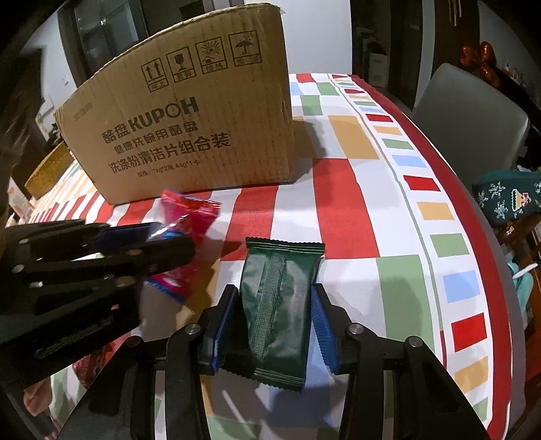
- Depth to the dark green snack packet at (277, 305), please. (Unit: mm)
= 113
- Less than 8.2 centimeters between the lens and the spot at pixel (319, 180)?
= No
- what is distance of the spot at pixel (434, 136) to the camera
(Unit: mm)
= 447
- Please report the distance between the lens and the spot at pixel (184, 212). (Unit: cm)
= 12.4
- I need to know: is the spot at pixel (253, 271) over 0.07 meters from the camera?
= Yes
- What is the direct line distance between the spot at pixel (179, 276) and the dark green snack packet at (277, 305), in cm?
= 6.3
